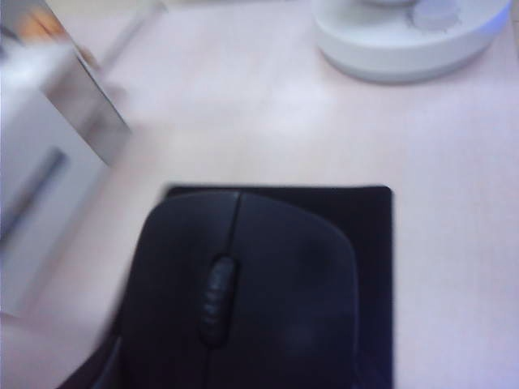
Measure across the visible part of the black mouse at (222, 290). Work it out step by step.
Actual span ≈ 5.1 cm
Edges: (127, 290), (356, 290)
Apparent span = 356 - 127 = 229 px
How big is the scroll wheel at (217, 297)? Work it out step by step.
Actual span ≈ 1.8 cm
Edges: (210, 347), (223, 256)
Apparent span = sqrt((223 - 210)^2 + (347 - 256)^2) = 92 px
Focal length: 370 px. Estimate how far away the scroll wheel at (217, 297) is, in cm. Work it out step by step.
Depth = focal length * actual span / apparent span = 370 * 1.8 / 92 = 7.2 cm
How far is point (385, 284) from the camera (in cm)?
26.3
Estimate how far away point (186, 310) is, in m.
0.076
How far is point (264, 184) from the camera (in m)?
0.342
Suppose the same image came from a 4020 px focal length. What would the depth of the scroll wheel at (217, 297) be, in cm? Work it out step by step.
Depth = focal length * actual span / apparent span = 4020 * 1.8 / 92 = 78.7 cm
